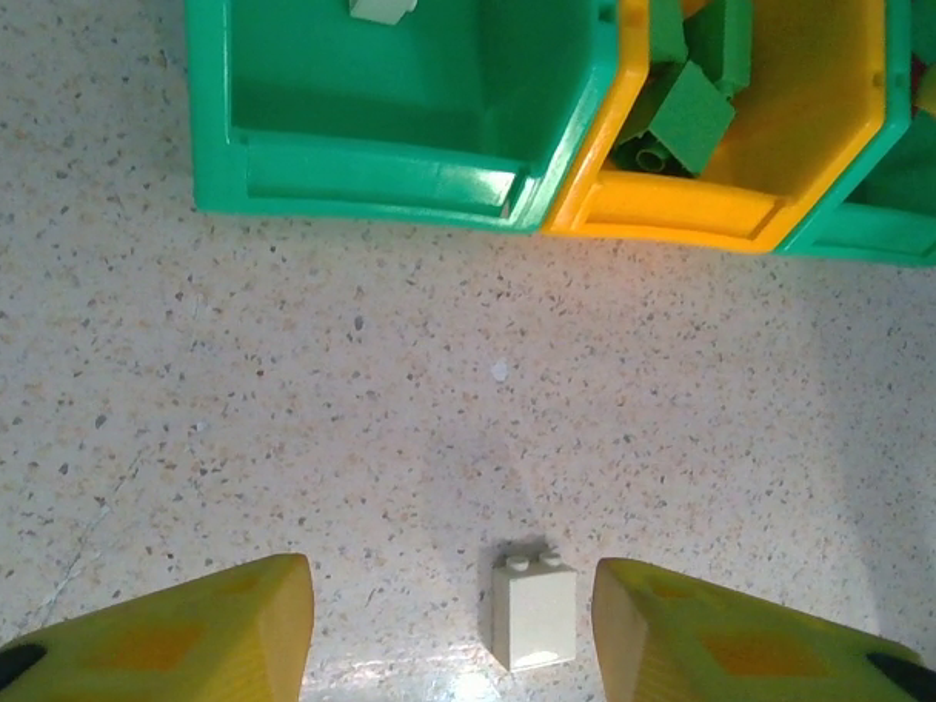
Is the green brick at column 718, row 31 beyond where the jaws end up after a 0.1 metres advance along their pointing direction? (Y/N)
Y
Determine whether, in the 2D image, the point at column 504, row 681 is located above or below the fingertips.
below
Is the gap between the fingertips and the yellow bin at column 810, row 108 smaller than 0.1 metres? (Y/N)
N
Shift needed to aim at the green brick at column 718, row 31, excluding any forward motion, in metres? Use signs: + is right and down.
+0.113, -0.086
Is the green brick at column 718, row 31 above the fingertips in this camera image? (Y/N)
Y
